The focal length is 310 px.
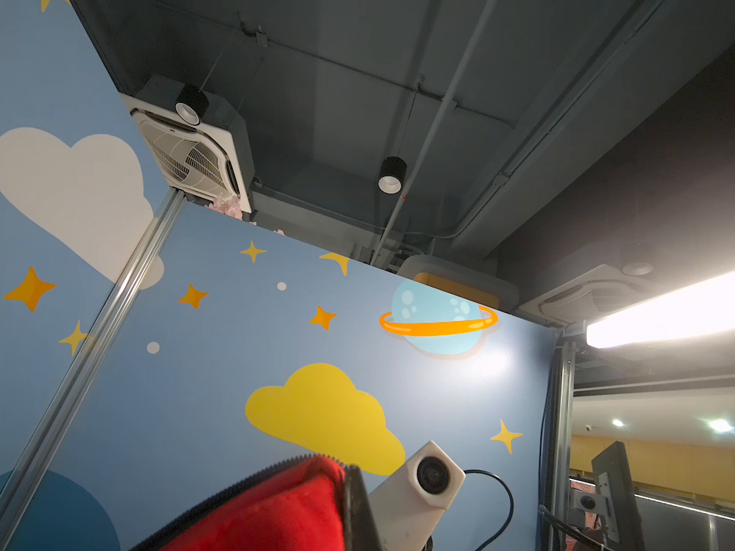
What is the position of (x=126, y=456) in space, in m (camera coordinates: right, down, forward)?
(-0.469, 0.327, 0.525)

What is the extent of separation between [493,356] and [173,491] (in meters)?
0.738

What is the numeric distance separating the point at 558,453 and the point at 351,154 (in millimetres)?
2727

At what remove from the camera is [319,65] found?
236.6cm

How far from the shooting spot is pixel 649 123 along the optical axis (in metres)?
2.291

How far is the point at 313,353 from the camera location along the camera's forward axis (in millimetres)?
671

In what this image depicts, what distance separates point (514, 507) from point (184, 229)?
0.938m

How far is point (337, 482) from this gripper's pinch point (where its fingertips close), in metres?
0.003

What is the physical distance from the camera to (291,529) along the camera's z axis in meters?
0.073

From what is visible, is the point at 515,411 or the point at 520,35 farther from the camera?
the point at 520,35

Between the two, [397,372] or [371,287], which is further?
[371,287]

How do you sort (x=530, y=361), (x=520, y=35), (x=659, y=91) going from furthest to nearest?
1. (x=520, y=35)
2. (x=659, y=91)
3. (x=530, y=361)

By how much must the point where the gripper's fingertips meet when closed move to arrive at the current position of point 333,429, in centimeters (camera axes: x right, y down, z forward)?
(-6.4, 24.7, 53.6)

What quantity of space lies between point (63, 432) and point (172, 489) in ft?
0.778

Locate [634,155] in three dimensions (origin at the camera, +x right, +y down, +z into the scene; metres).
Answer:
(1.851, -0.771, 2.463)

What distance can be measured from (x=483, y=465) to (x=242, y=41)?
2.820 metres

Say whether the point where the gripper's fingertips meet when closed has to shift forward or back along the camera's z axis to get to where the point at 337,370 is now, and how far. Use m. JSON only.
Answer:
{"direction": "forward", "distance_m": 0.581}

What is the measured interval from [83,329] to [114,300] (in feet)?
0.241

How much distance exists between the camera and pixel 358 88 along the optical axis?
2463 mm

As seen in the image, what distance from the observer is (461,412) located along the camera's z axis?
2.279 ft

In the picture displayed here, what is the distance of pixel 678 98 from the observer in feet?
7.073

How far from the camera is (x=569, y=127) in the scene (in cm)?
194.1

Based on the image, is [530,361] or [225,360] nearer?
[225,360]

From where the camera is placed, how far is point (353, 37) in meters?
2.195

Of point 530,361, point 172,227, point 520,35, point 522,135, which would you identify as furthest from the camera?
point 522,135

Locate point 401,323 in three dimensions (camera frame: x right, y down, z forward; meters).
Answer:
(0.076, 0.111, 0.740)

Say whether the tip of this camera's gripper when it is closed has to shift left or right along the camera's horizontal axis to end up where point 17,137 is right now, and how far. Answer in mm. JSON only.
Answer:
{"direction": "left", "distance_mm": 441}
